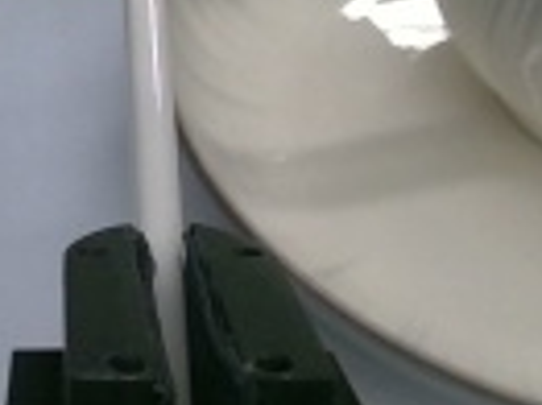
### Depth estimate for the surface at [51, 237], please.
19.0 cm

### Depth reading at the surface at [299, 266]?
17.8 cm

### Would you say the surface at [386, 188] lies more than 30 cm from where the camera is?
no

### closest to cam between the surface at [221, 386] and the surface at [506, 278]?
the surface at [221, 386]

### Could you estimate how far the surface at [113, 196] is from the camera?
20.0 cm

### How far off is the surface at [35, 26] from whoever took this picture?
23.0 cm

